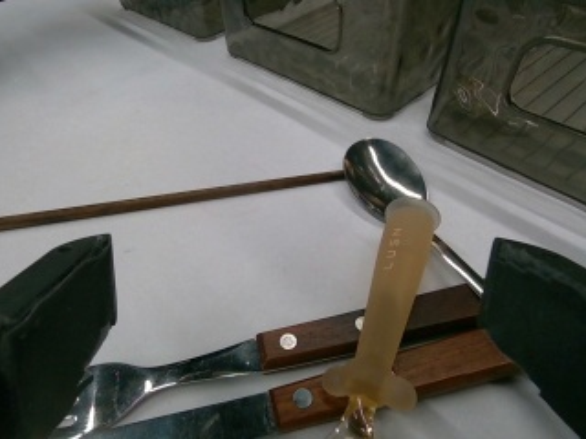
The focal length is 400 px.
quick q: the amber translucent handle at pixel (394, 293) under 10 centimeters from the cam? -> no
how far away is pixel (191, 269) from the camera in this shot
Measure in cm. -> around 16 centimeters
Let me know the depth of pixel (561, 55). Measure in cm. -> around 26 centimeters
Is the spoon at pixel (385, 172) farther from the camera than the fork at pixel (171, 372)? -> yes
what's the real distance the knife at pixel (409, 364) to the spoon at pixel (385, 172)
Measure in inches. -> around 3 inches
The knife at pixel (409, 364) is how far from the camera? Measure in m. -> around 0.13 meters
